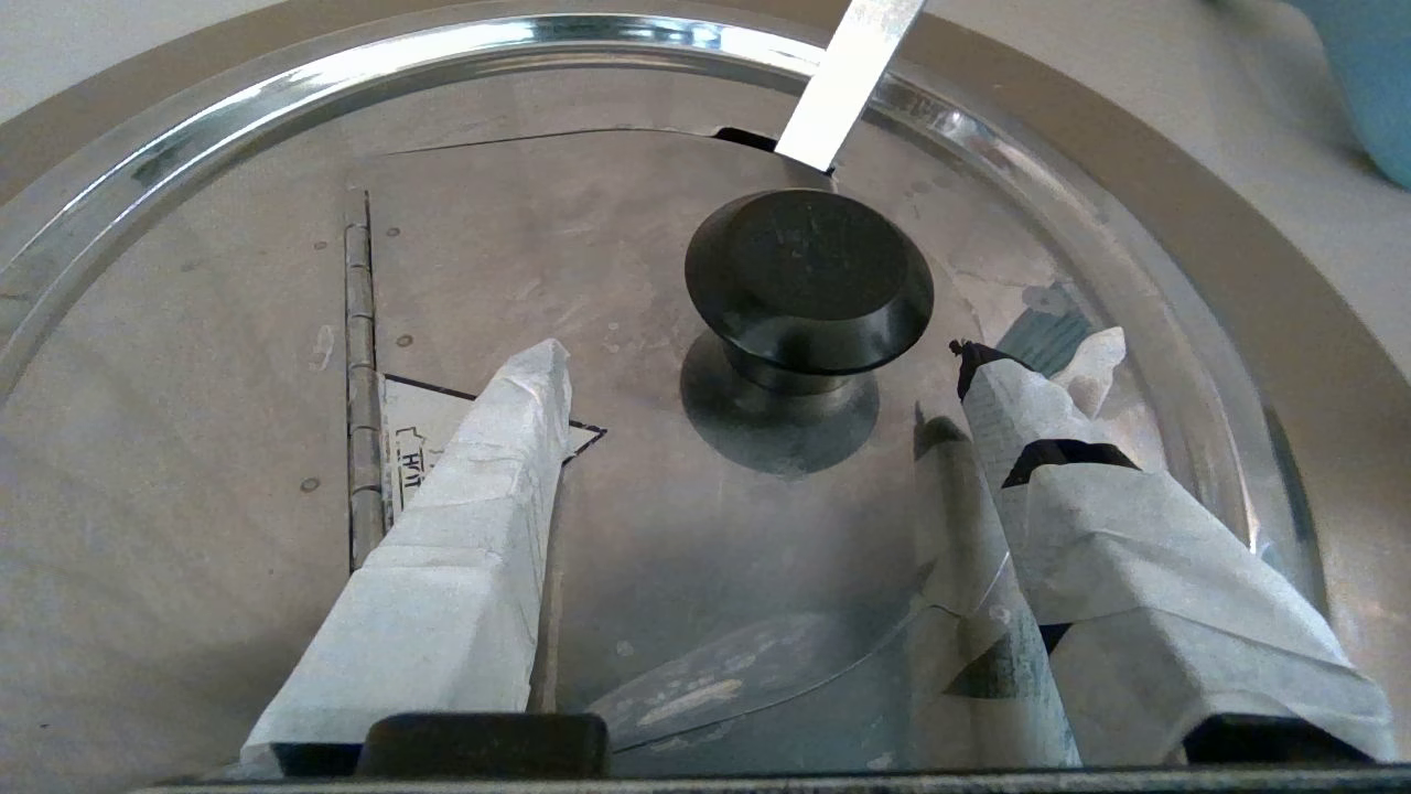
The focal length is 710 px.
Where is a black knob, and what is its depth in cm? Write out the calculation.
Pixel: (808, 277)
Edge pixels: (698, 312), (920, 253)
Size in pixels = sqrt((920 - 698)**2 + (312 - 253)**2) = 230 px
Real size ~ 4.0 cm
Distance from the camera = focal length * real size / size in pixels = 710 * 4.0 / 230 = 12.3 cm
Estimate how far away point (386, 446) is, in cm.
12.5
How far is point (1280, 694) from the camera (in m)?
0.06
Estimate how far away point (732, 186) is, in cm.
16.6
